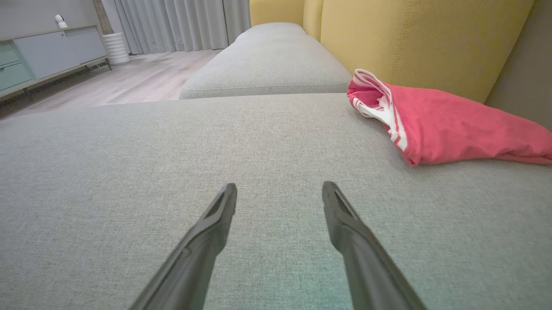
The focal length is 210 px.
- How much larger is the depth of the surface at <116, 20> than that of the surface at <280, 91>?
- 2.366 m
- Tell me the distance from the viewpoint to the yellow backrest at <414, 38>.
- 0.473 m
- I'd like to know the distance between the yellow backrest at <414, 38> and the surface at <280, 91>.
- 0.342 m
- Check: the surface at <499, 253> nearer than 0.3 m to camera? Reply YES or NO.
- YES
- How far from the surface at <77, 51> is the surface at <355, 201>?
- 3.161 m
